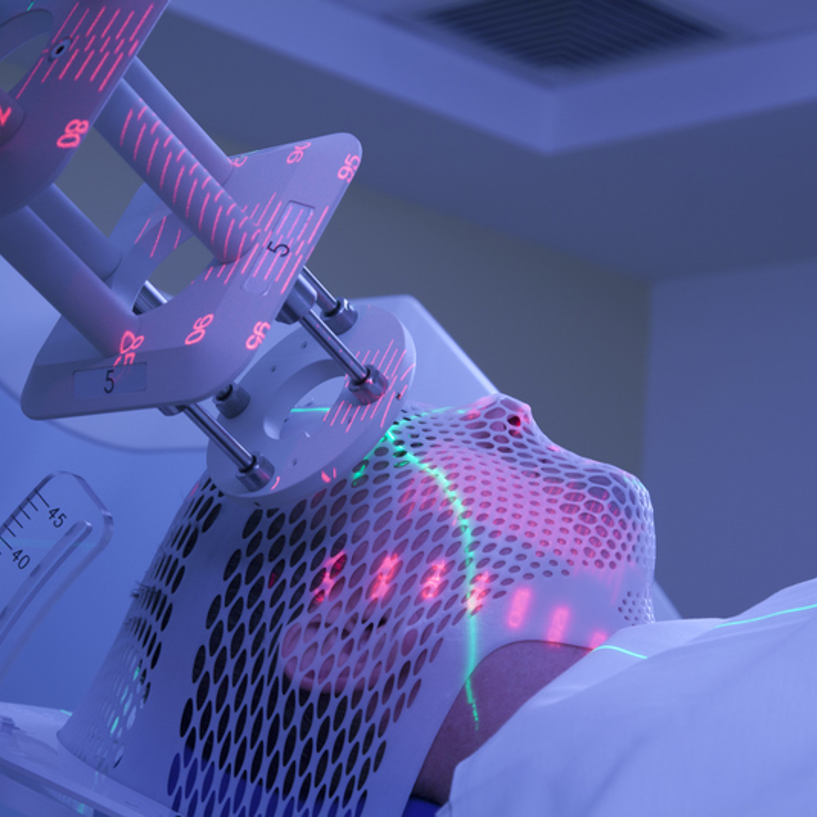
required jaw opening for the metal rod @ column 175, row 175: 3.0 cm.
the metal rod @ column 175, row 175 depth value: 104.1 cm.
